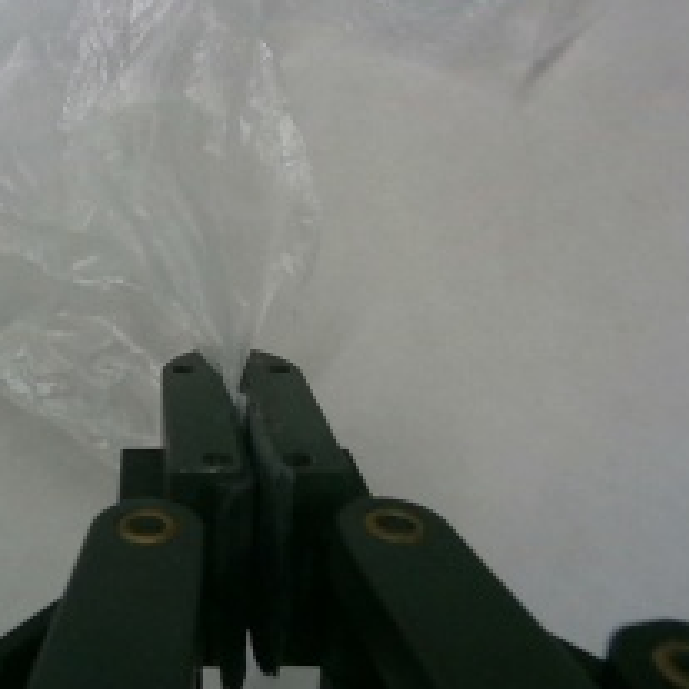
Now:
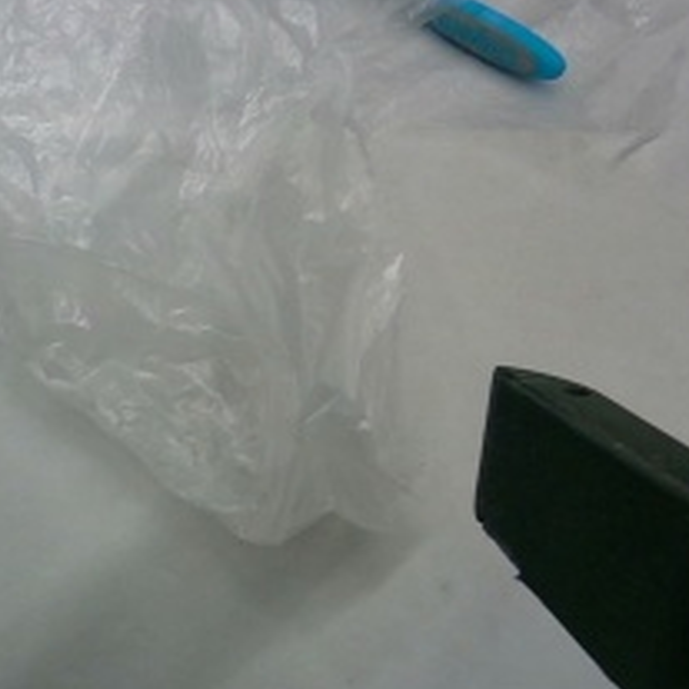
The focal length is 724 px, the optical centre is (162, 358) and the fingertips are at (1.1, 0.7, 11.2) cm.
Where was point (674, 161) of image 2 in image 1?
[605, 61]
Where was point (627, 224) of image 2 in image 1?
[558, 141]
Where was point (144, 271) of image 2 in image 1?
[26, 212]
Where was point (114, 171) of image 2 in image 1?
out of view
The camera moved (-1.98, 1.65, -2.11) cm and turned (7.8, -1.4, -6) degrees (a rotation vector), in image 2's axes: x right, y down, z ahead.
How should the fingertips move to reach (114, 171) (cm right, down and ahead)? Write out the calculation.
In image 1: out of view, so can't triangulate
Depth ≈ 19.0 cm
Right of the camera = (x - centre x) · depth / focal length = (114 - 162) · 19.0 / 724 = -1.3 cm
Down from the camera = (y - centre y) · depth / focal length = (171 - 358) · 19.0 / 724 = -4.9 cm
From the fingertips = (right, down, depth) - fingertips = (-1.3, -4.9, 19.0) - (1.1, 0.7, 11.2) = (-2.4, -5.6, 7.8) cm
Between the fingers? no
